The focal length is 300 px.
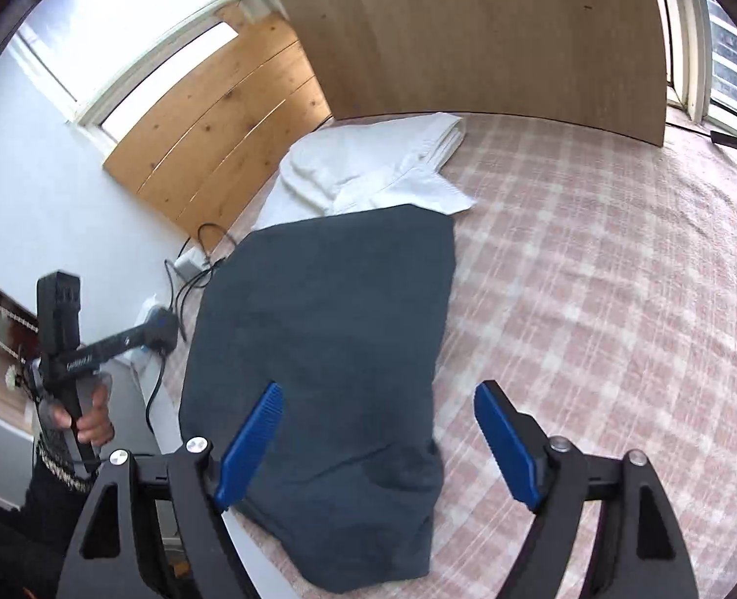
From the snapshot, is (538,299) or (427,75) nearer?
(538,299)

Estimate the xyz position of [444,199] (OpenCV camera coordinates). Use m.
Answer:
(0.067, -0.089, 0.255)

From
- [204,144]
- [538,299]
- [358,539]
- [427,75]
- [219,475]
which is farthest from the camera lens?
[204,144]

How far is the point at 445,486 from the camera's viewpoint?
16.3cm

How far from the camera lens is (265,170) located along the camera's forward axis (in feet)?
1.555

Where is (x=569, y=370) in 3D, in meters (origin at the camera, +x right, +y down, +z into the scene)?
(0.128, 0.045, 0.159)

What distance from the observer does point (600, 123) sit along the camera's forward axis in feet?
0.705

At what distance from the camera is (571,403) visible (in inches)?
5.90

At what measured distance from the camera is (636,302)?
15.0 cm

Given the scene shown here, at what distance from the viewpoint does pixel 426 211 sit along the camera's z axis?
24.3cm

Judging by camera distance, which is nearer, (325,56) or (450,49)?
(450,49)

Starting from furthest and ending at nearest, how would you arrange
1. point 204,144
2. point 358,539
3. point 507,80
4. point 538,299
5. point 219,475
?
point 204,144 → point 507,80 → point 538,299 → point 358,539 → point 219,475

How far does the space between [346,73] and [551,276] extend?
43.5 cm

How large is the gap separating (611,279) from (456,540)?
0.208m

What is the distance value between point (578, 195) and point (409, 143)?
176mm

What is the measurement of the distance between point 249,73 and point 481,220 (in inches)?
18.65

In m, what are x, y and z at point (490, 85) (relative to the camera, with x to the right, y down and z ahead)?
(0.145, -0.261, 0.277)

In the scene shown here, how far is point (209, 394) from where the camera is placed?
254 millimetres

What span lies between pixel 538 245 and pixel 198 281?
47.0 centimetres

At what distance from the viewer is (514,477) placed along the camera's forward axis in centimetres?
6.7

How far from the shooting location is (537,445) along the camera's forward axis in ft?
0.220

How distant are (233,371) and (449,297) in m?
0.201
